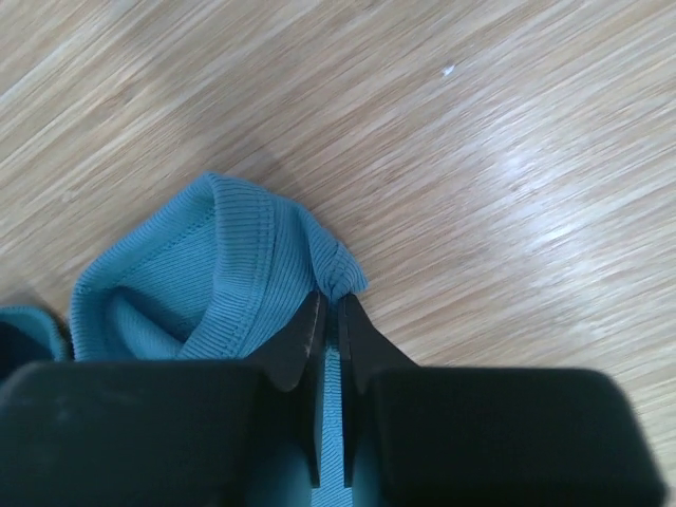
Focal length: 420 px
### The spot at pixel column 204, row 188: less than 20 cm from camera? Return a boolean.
true

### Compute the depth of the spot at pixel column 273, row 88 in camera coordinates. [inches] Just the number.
5.5

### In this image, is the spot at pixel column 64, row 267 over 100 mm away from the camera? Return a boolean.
true

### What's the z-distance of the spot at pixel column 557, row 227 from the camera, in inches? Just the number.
5.7

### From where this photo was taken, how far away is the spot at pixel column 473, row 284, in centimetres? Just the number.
15.5

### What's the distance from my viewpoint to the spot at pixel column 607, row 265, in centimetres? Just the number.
14.7

